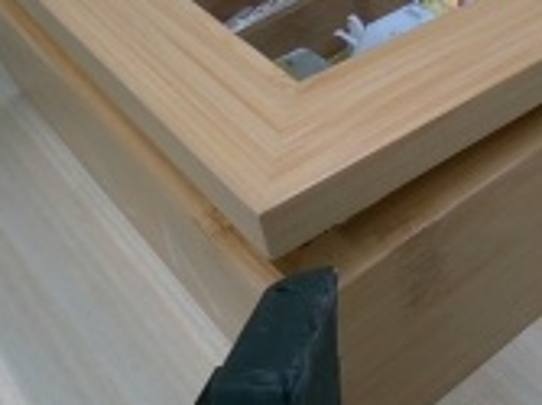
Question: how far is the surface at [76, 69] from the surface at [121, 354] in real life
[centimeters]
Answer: Roughly 8.5 centimeters

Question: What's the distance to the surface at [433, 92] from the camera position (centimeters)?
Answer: Roughly 13.5 centimeters

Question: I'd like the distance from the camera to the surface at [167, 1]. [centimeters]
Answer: Roughly 16.4 centimeters

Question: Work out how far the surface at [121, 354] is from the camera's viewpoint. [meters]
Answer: Roughly 0.223 meters

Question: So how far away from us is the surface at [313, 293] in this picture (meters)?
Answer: Roughly 0.092 meters

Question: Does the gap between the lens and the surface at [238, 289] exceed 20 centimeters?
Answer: No

